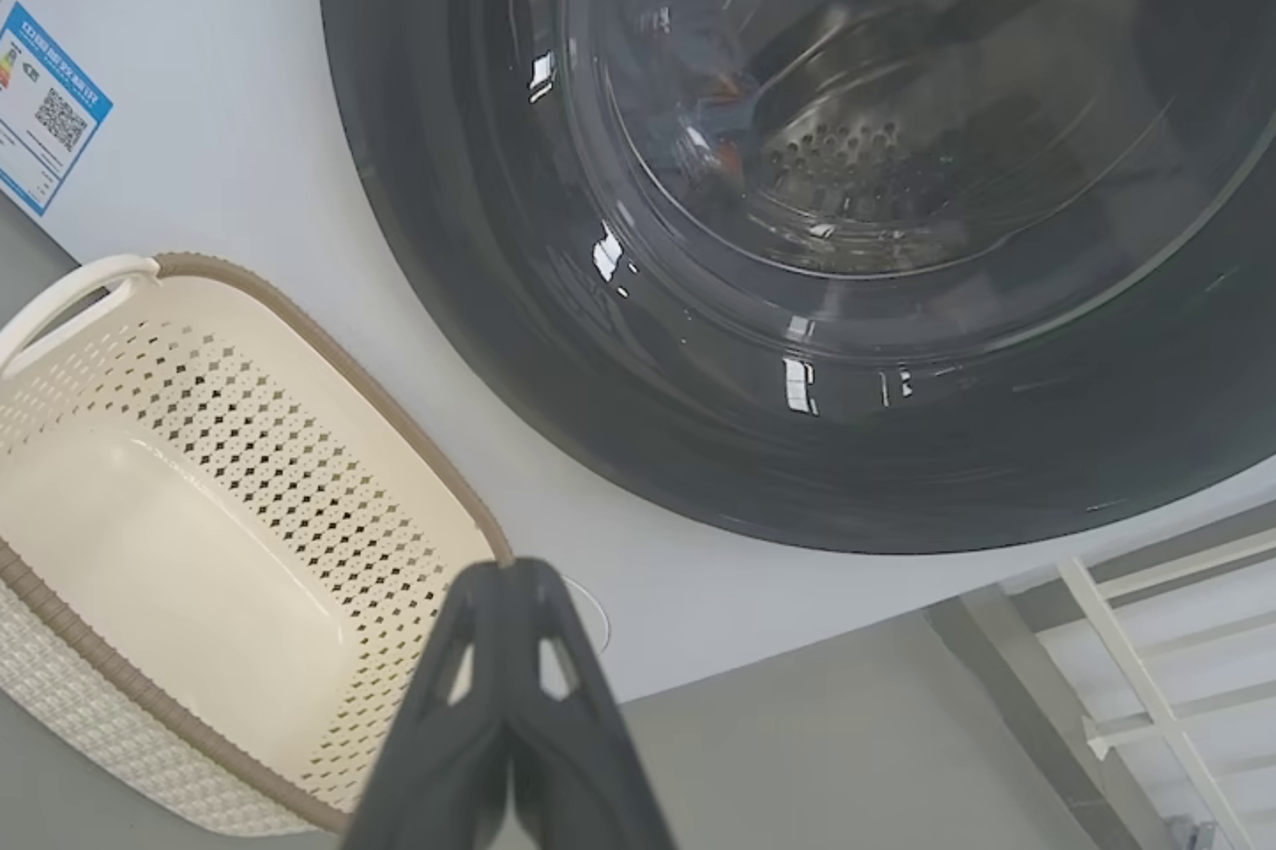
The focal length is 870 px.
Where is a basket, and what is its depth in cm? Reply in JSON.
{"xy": [198, 538], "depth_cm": 53.1}
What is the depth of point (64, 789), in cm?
41.1
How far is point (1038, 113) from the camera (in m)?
0.36
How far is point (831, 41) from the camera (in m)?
0.37
